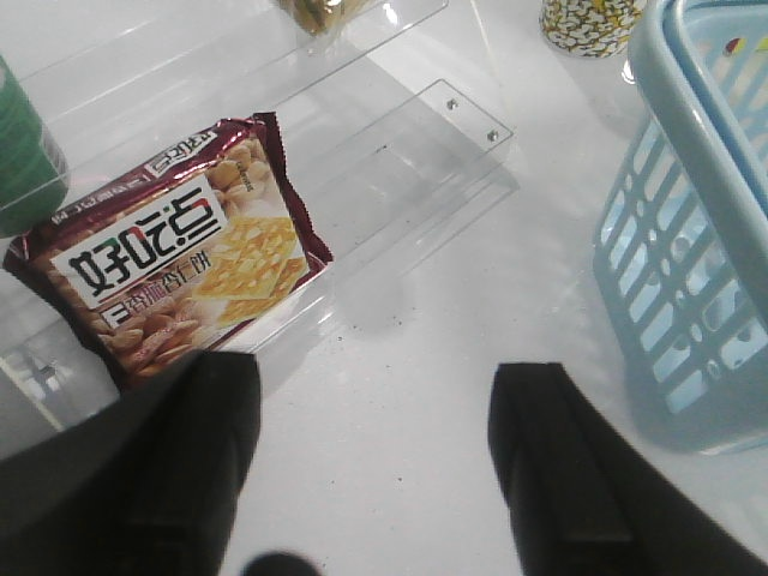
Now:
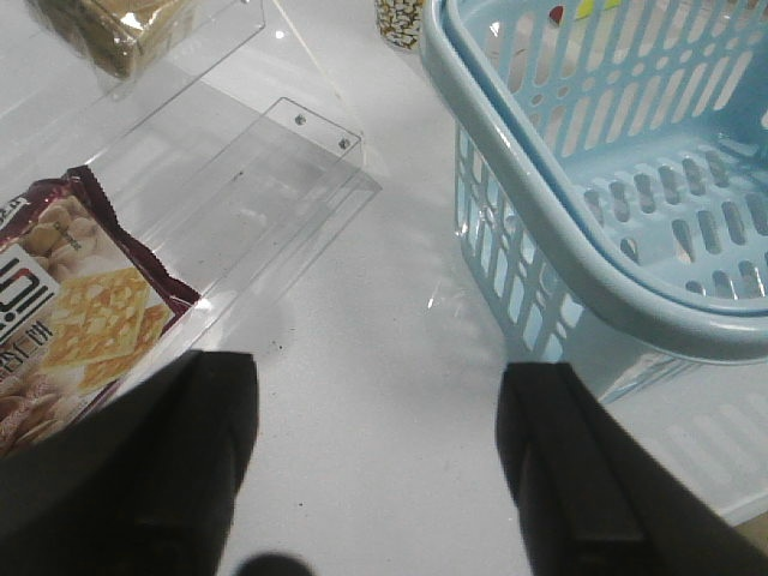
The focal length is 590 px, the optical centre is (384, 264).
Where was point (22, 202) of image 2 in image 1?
[212, 136]
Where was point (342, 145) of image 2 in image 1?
[490, 137]
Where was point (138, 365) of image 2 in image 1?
[269, 311]
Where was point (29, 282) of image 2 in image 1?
[204, 212]
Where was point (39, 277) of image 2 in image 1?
[213, 210]
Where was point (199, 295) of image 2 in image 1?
[332, 257]
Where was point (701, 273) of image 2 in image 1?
out of view
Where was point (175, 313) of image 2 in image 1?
[310, 269]
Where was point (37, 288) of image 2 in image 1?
[209, 220]
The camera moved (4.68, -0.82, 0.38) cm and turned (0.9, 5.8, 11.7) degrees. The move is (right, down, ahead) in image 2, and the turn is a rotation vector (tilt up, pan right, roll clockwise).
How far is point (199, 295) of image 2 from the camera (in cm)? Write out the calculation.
Match in image 1: (332, 257)
Lens distortion: small
Corrected for the turn = (332, 257) rotated by (-0.9, -5.8, -11.7) degrees = (272, 283)
Disparity in x = 272 - 199 = 73 px
Pixels from centre = 272 - 384 = -112 px
Depth = (focal length * move right - pixels from centre * move ahead) / disparity = (590 * 4.68 - (-112) * 0.38) / 73 = (2761.2 - (-42.56)) / 73 = 2803.76 / 73 = 38.4 cm
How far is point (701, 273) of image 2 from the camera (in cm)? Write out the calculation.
Match in image 1: out of view, so can't triangulate
Estimated depth ~ 41.3 cm
